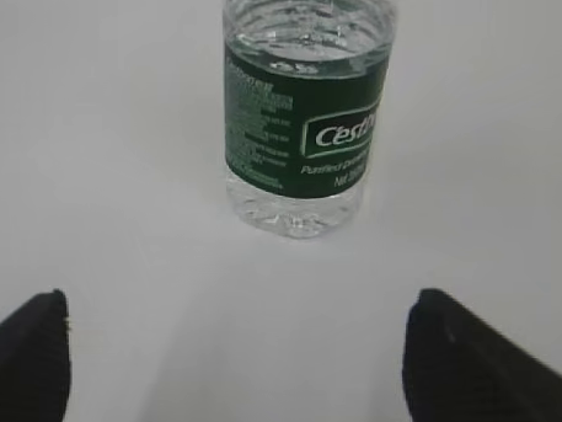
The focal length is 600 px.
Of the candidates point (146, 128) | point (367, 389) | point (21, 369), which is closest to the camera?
point (21, 369)

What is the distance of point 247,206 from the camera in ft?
0.808

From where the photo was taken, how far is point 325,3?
18.8 cm

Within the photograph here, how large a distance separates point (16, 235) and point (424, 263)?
168mm

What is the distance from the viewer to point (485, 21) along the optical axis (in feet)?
1.284

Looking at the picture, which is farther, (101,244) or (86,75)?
(86,75)

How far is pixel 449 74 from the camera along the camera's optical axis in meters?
0.347

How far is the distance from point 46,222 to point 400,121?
0.591ft

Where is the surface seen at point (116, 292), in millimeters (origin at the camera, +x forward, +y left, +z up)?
(229, 63, -31)

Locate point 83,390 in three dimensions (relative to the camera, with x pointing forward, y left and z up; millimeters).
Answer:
(200, 66, -60)

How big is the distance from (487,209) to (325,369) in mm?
110

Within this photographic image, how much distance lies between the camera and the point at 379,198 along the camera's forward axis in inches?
10.73

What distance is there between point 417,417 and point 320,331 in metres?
0.105

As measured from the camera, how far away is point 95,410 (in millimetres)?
196

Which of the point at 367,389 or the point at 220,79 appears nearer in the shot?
the point at 367,389

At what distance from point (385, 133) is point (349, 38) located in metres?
0.119

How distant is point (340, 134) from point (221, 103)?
122 mm

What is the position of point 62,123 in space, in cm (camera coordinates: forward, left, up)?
(30.2, 11.2, 4.5)

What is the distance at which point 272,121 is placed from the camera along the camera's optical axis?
8.24 inches

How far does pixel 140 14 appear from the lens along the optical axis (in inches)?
15.21

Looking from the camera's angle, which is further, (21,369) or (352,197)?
(352,197)

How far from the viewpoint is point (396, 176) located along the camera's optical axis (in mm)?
284

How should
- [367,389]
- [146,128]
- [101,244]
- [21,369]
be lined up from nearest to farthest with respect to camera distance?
[21,369] → [367,389] → [101,244] → [146,128]
